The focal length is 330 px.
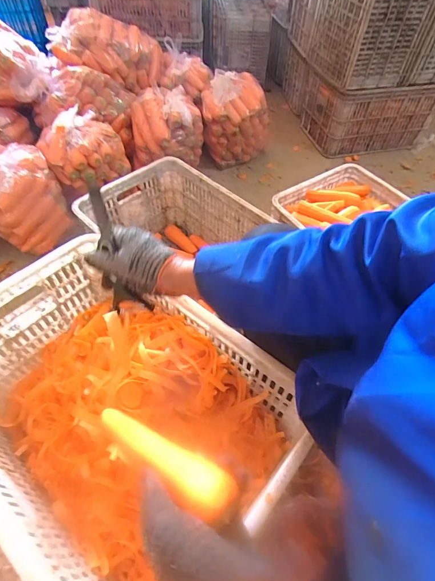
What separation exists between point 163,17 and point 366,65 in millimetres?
1118

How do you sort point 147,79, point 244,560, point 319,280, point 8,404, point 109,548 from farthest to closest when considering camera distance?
point 147,79
point 8,404
point 109,548
point 319,280
point 244,560

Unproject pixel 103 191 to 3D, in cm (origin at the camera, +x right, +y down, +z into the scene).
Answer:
(-32.2, -27.8, 93.3)

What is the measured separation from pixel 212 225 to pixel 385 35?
93.8 centimetres

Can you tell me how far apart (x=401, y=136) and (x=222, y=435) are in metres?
1.609

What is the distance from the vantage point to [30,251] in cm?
107.6

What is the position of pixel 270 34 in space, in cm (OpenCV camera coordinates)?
(30.2, -145.2, 187.3)

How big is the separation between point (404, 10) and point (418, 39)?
5.49 inches

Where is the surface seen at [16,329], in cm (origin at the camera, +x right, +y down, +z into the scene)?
(-43.1, 8.5, 71.2)

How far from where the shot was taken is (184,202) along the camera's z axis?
1.091 m

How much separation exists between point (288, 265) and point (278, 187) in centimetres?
112.2

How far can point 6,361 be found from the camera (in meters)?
0.734

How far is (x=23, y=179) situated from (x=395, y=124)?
152.7 centimetres

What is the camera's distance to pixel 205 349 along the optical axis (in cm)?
63.8

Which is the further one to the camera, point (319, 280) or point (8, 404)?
point (8, 404)

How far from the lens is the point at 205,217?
1.049 metres

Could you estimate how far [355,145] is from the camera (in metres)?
1.524

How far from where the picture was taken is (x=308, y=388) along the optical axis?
0.405 meters

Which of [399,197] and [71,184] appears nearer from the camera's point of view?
[399,197]

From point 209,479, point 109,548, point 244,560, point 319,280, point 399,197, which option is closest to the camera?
point 244,560

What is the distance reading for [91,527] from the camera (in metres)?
0.574

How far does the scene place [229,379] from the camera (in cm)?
64.9

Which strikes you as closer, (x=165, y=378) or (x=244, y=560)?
(x=244, y=560)
